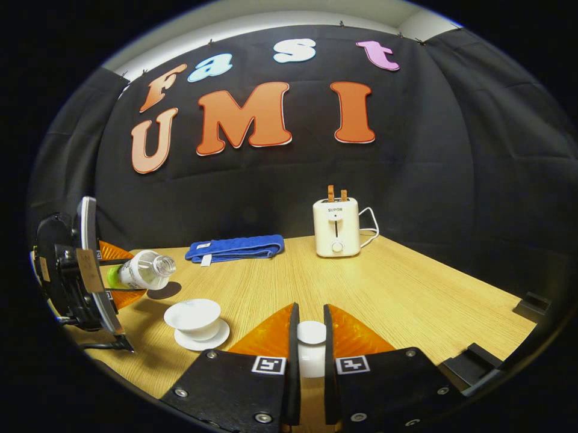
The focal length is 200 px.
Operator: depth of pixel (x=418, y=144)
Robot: approximately 597 millimetres
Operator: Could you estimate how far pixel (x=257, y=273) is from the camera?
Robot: approximately 463 millimetres
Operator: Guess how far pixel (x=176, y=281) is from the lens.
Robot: approximately 420 millimetres
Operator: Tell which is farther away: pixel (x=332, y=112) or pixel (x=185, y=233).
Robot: pixel (x=185, y=233)
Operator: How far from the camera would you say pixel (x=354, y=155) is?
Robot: approximately 666 millimetres
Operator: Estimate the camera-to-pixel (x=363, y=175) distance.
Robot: approximately 684 millimetres
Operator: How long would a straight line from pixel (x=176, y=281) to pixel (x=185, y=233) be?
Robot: approximately 375 millimetres
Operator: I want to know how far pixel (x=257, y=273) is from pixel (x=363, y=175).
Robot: approximately 546 millimetres
